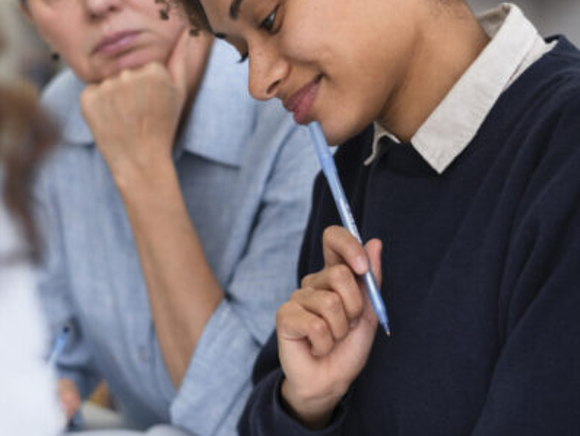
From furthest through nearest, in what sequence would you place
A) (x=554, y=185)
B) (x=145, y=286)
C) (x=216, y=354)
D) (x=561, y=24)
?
(x=561, y=24), (x=145, y=286), (x=216, y=354), (x=554, y=185)

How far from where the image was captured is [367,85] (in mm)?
1290

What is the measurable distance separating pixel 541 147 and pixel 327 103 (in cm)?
23

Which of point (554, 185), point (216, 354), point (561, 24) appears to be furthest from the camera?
point (561, 24)

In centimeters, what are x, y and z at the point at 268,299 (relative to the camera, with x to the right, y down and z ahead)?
(-3, 10, 164)

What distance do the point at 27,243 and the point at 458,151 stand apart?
0.72 meters

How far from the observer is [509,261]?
1154 millimetres

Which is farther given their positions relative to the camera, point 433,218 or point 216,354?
point 216,354

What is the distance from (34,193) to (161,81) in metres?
1.21

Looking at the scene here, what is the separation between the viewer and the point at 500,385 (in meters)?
1.09

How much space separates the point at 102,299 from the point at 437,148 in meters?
0.74

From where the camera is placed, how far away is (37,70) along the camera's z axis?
241 cm

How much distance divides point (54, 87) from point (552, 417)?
125 cm

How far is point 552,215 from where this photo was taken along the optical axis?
111cm

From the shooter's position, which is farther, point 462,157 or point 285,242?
point 285,242

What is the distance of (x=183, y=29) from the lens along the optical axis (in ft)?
6.29

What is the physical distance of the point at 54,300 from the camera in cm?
195

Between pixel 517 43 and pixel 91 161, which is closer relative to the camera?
pixel 517 43

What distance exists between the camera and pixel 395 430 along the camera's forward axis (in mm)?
1252

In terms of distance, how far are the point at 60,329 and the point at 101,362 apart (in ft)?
0.25

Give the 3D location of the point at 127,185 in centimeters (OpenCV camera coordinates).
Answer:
(-21, -4, 175)

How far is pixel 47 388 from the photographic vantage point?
595mm

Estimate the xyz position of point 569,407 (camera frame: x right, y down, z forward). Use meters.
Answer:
(0.22, 0.15, 1.06)
